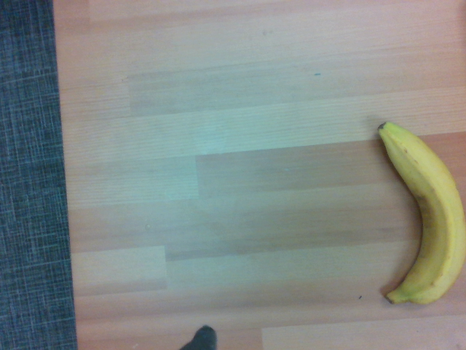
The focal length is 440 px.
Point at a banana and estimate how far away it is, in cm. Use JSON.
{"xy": [429, 216], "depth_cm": 40.1}
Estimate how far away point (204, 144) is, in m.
0.430
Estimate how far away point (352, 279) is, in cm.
41.9
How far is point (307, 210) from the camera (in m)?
0.423
